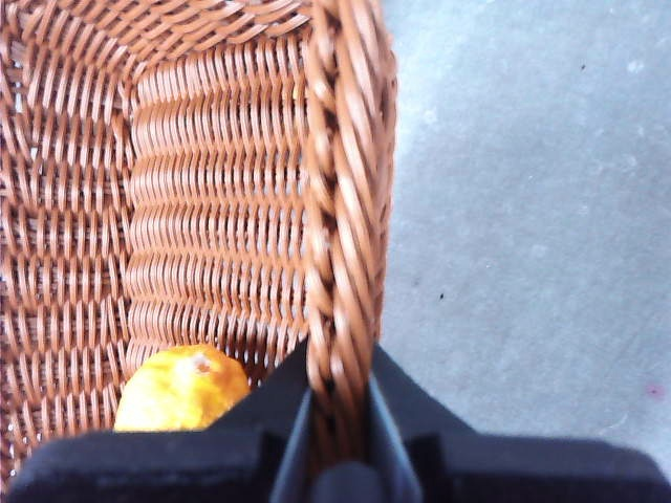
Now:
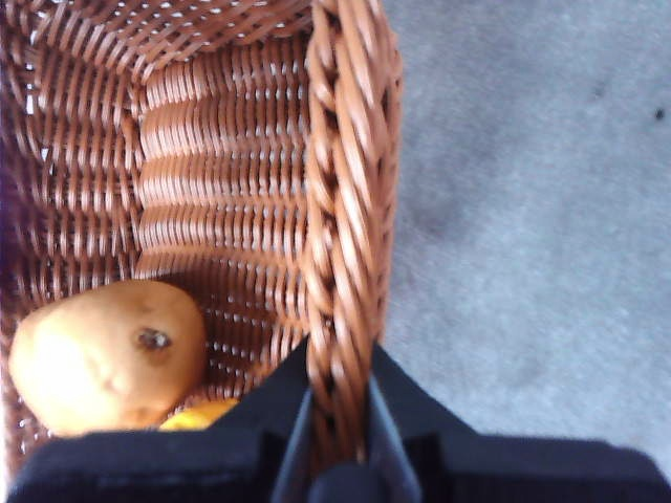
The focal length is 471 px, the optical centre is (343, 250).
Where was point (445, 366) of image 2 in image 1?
hidden
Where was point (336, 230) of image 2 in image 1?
moved
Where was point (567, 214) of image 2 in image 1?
[404, 342]
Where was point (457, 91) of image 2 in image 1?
hidden
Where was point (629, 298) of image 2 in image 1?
[433, 384]
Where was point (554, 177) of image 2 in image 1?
[397, 323]
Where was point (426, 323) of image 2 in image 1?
hidden
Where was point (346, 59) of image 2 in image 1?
moved
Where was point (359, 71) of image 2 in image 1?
moved
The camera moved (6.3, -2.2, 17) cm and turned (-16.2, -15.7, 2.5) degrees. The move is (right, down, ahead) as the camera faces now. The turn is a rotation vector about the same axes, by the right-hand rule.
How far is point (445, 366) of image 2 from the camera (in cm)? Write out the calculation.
Match in image 1: hidden, so can't triangulate
Depth by eye ≈ 22.5 cm
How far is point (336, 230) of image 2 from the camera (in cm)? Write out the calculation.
Match in image 1: it moved, so can't triangulate
Depth by eye ≈ 10.3 cm
